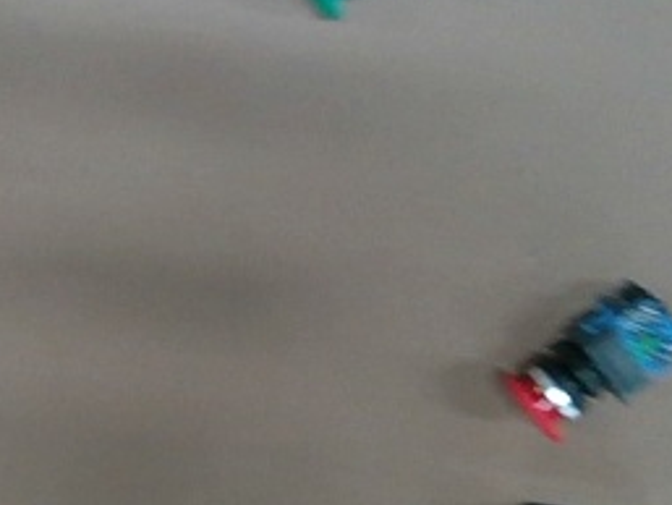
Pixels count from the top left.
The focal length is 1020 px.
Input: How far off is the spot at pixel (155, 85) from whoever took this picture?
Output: 17.4 inches
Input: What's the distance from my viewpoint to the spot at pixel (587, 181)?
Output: 19.3 inches
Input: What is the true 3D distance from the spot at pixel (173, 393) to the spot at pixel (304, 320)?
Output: 2.9 inches
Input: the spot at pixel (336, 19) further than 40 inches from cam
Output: no
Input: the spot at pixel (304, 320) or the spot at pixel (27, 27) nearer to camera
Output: the spot at pixel (27, 27)
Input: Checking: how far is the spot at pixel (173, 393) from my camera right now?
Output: 19.5 inches
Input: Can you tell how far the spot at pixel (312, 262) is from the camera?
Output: 19.0 inches
